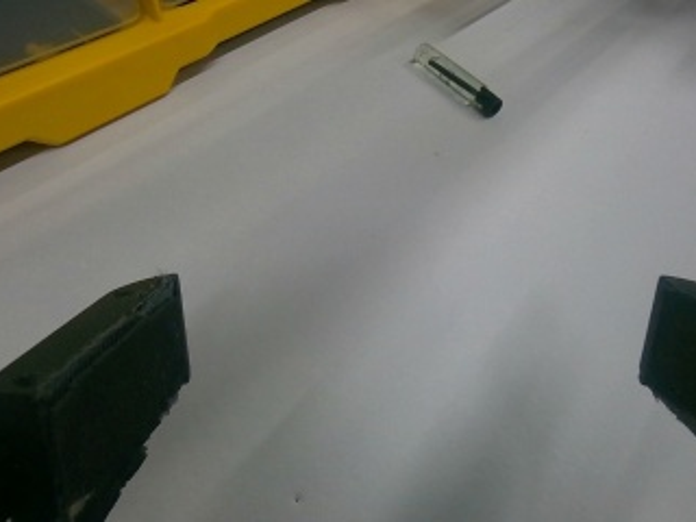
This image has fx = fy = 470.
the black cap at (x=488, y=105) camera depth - 0.202 m
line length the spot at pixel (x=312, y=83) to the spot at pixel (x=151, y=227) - 0.100 m
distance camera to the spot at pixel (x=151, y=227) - 0.164 m
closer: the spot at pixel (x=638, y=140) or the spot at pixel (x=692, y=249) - the spot at pixel (x=692, y=249)
